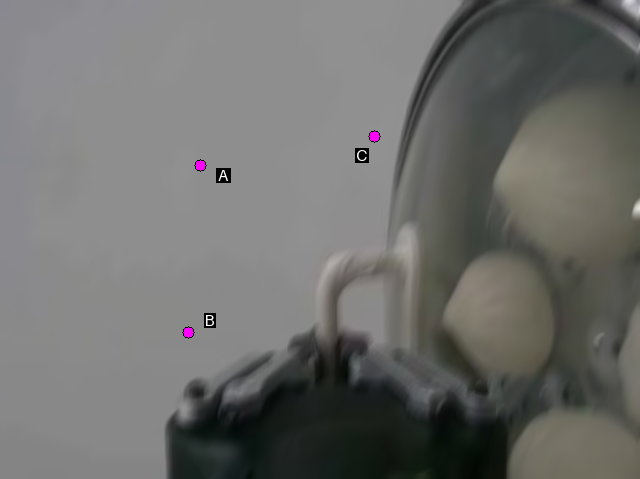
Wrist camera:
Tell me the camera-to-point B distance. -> 20 inches
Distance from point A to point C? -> 9 inches
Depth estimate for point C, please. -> 21 inches
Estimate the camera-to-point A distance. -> 20 inches
